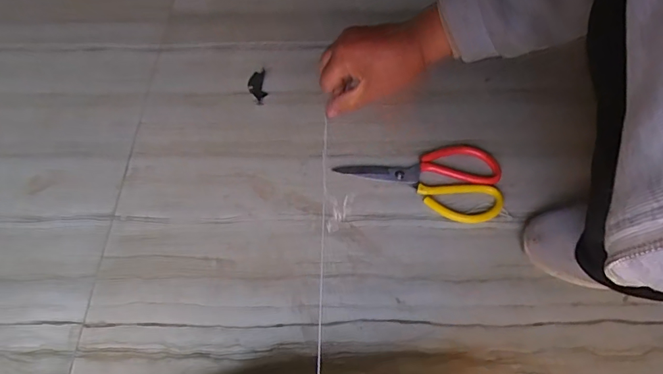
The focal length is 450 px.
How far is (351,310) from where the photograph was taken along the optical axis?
0.48 metres

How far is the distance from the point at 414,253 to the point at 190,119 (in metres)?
0.35

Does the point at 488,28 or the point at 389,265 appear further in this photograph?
the point at 389,265

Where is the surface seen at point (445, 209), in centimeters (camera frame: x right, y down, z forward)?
(13.7, 2.6, 53.4)

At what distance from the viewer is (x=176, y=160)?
57.5cm

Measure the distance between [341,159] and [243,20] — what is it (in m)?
0.31

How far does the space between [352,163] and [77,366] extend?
373 mm

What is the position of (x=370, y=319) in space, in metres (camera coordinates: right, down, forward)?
(0.041, 0.139, 0.471)

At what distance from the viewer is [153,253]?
0.51 metres

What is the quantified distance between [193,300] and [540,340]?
0.37m

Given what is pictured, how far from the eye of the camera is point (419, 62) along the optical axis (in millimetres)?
434

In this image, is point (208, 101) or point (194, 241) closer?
point (194, 241)

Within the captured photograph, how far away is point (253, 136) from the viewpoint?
0.59 metres

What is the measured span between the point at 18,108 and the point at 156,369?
42.6cm

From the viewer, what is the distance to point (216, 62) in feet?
2.19

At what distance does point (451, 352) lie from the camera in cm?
45.0

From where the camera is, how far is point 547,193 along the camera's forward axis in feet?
1.78

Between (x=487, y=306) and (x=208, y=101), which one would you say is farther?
(x=208, y=101)

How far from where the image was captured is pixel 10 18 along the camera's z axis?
0.69 meters

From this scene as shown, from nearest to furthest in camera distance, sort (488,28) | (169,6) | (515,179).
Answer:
(488,28) < (515,179) < (169,6)

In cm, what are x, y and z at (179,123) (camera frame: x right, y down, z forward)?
(-20.7, -8.6, 60.5)

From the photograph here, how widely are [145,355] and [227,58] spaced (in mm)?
425

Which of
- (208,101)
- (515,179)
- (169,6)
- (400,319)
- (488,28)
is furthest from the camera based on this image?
(169,6)
